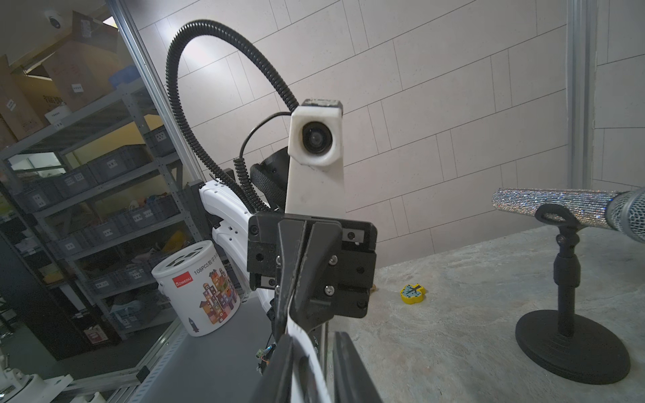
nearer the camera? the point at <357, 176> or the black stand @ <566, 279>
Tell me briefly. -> That would be the black stand @ <566, 279>.
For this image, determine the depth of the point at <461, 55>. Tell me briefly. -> The camera is 22.0 inches from the point at <461, 55>.
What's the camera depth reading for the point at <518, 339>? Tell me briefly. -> About 14.6 inches from the camera.
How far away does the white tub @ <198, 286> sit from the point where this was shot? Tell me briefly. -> 25.8 inches or so.
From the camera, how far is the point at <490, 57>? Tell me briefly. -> Close to 21.7 inches.
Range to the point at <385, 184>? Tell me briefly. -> Roughly 26.9 inches from the viewpoint.
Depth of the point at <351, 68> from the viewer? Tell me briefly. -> That's 23.7 inches.
